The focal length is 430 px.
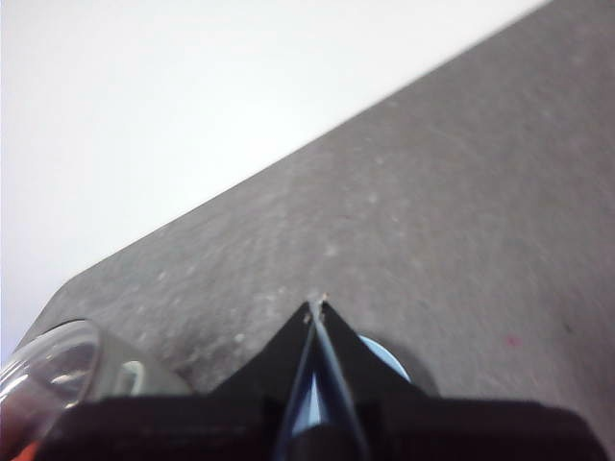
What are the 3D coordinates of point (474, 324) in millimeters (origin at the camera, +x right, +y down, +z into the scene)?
(123, 74, 338)

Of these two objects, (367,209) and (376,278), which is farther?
(367,209)

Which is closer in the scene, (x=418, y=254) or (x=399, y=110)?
(x=418, y=254)

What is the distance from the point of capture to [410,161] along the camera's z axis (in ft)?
1.817

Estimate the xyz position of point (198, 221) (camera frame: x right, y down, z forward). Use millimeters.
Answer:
(-227, -15, 841)

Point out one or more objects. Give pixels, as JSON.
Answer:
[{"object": "plate", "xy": [389, 358]}]

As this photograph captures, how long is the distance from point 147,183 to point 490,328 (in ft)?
2.450

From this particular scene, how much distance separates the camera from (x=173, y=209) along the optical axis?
0.917 metres

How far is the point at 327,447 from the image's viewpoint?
82 mm

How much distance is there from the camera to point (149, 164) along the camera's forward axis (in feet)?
2.803

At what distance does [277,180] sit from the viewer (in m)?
0.766

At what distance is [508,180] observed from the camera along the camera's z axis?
428mm

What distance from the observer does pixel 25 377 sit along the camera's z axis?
0.438 metres

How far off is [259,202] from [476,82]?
37.9 cm

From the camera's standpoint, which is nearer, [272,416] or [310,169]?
[272,416]

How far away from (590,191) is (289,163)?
1.674 feet

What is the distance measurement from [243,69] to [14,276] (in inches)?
30.27

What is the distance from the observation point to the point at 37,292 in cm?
107.0
